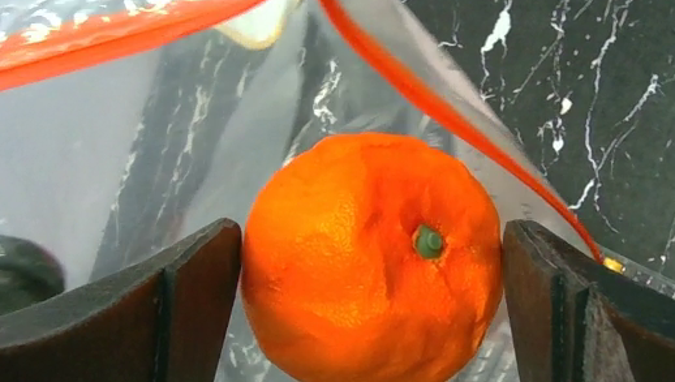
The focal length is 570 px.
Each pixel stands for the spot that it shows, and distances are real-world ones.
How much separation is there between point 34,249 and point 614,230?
24.6 centimetres

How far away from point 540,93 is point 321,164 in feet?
0.708

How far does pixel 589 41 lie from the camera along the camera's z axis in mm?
294

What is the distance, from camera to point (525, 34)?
32.1 centimetres

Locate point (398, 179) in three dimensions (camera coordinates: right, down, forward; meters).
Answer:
(0.015, -0.003, 0.133)

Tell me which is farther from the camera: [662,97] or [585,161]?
[585,161]

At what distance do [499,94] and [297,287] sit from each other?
0.781 feet

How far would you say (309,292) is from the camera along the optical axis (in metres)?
0.127

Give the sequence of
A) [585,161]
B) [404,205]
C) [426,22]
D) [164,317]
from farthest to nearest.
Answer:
[426,22] → [585,161] → [404,205] → [164,317]

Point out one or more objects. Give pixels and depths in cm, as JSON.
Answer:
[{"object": "round orange toy mandarin", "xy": [370, 258], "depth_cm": 12.3}]

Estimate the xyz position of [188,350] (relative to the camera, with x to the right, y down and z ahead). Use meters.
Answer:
(-0.029, 0.031, 0.116)

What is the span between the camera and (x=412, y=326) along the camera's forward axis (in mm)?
126

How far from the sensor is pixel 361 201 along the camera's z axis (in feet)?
0.415

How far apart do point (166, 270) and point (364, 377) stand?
0.166 ft

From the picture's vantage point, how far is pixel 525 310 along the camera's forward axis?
122mm

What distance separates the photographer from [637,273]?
10.10 inches

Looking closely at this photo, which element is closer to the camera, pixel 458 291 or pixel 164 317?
pixel 164 317

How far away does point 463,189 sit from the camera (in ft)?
0.453
